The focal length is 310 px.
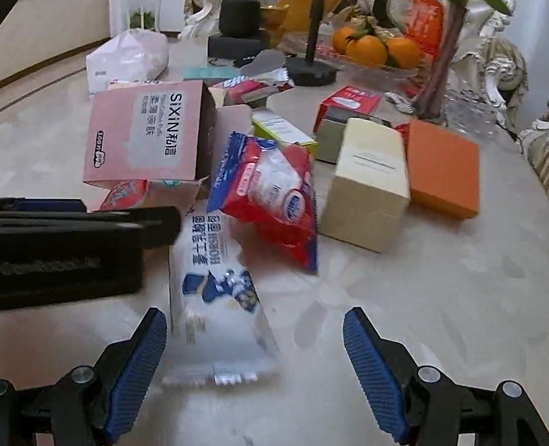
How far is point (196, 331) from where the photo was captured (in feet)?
0.396

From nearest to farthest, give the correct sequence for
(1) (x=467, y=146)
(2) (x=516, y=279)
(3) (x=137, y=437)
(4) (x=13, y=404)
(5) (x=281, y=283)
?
(4) (x=13, y=404) → (3) (x=137, y=437) → (5) (x=281, y=283) → (2) (x=516, y=279) → (1) (x=467, y=146)

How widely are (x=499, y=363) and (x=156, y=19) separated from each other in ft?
12.486

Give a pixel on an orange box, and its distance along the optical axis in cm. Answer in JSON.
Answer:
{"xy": [445, 175], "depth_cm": 21.9}

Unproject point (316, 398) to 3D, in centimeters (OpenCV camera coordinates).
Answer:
(1.9, 7.7, 12.2)

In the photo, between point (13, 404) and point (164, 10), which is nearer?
point (13, 404)

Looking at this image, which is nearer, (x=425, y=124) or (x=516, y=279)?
(x=516, y=279)

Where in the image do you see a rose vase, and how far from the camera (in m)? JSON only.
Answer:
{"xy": [450, 51], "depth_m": 0.352}

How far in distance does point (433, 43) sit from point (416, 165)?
1.526 feet

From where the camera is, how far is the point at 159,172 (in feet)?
0.534

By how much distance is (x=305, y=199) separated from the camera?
17.4 centimetres

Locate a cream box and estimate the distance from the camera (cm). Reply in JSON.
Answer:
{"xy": [368, 188], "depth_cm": 17.2}

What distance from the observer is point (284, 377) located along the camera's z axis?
0.128 meters

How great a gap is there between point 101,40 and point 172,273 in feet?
12.339

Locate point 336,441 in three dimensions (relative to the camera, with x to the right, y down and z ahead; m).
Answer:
(0.028, 0.092, 0.107)

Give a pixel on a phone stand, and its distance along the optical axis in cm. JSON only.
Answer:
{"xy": [317, 5], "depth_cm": 40.6}

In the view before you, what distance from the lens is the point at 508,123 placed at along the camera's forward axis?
1049mm

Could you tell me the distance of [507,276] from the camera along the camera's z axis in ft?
0.638

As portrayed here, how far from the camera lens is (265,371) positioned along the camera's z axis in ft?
0.392

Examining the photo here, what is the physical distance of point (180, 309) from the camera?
0.126 meters

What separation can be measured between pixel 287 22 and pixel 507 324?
671 mm
